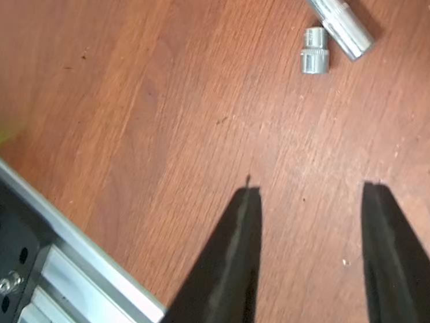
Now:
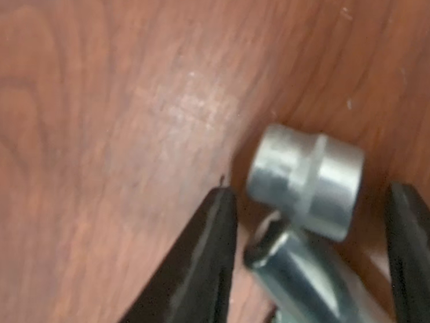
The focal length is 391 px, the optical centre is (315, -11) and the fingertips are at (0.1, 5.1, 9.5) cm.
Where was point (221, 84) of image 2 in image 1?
out of view
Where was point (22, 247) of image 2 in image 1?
[207, 0]
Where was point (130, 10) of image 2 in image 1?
out of view
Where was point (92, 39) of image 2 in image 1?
out of view
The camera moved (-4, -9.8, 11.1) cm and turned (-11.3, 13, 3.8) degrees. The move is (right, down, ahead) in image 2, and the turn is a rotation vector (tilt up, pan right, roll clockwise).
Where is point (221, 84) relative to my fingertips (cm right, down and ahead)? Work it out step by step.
Match in image 1: out of view, so can't triangulate
Estimated depth ≈ 9.6 cm
Right of the camera = (x - centre x) × depth / focal length = (221 - 315) × 9.6 / 391 = -2.3 cm
Down from the camera = (y - centre y) × depth / focal length = (84 - (-11)) × 9.6 / 391 = 2.3 cm
From the fingertips = (right, down, depth) - fingertips = (-2.3, 2.3, 9.6) - (0.1, 5.1, 9.5) = (-2.4, -2.8, 0.1) cm
Would closing now pinch that exact spot? no
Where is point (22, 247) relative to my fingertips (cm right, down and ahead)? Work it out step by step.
Match in image 1: (207, 0)
Lens distortion: small
Without the rotation = (207, 0) rotated by (11.3, -13, -3.8) degrees = (99, -70)
Parallax in y = -70 - 247 = -317 px
Pixels from centre = -70 - (-11) = -59 px
Depth = (focal length × move down - pixels from centre × move ahead) / parallax = (391 × (-9.8) - (-59) × 11.1) / (-317) = (-3831.8 - (-654.9)) / (-317) = -3176.9 / (-317) = 10.0 cm
Right of the camera ≈ -7.5 cm
Down from the camera ≈ 6.2 cm
From the fingertips = (right, down, depth) - fingertips = (-7.5, 6.2, 10.0) - (0.1, 5.1, 9.5) = (-7.6, 1.1, 0.5) cm
Would closing now pinch that exact spot? no
